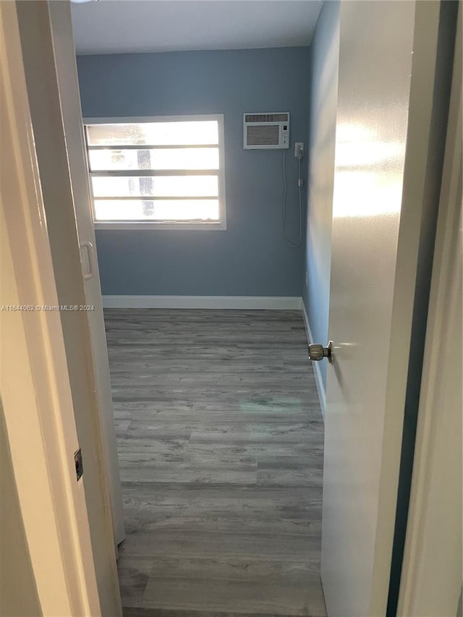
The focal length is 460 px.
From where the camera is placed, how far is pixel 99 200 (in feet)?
15.8

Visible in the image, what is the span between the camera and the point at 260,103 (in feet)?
13.9

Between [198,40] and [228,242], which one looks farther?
[228,242]

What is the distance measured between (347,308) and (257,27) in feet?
10.6

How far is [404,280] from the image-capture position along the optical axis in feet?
2.43

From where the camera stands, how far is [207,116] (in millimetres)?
4344

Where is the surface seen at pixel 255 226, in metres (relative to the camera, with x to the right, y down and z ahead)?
(0.23, -0.82, 4.59)

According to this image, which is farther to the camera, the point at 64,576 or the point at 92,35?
the point at 92,35

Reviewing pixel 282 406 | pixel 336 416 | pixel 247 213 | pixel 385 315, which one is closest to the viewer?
pixel 385 315

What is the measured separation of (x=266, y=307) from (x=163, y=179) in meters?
1.67

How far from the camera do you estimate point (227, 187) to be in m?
4.52

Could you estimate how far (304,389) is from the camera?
312 centimetres

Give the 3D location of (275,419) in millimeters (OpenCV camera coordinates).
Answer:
(267, 664, 2770)

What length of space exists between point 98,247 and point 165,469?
10.3ft

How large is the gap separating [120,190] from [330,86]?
271 cm

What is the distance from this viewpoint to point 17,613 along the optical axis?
3.00 ft

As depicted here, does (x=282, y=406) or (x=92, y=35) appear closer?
(x=282, y=406)

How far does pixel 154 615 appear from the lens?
161 cm

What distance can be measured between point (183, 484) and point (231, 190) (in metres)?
3.06

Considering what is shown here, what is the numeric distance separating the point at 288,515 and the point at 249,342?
2031 millimetres

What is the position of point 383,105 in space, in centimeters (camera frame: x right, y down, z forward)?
(26, -35, 80)

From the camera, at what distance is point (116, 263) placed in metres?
4.88

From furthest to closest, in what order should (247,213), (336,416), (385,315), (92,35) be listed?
(247,213) > (92,35) > (336,416) > (385,315)
